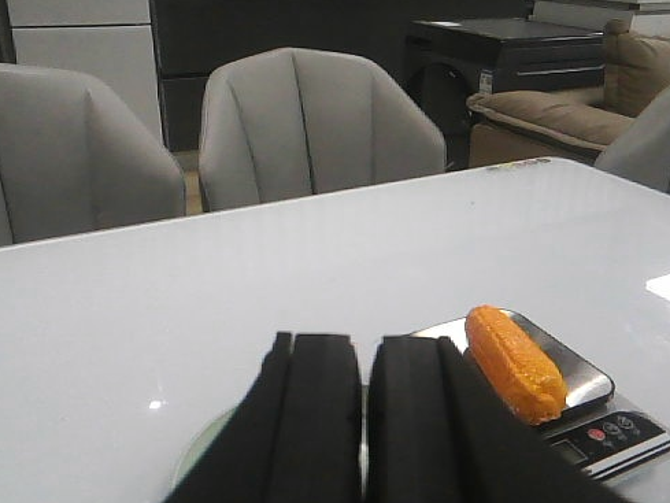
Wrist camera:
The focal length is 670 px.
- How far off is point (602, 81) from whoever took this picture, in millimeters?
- Looks like 2190 mm.
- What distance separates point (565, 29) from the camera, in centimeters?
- 224.1 cm from the camera.
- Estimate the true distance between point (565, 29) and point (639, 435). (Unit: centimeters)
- Best guess: 204.6 cm.
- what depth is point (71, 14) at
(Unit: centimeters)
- Approximately 287.6 cm.
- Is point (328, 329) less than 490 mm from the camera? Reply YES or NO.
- NO
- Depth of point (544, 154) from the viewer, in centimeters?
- It's 177.9 cm away.
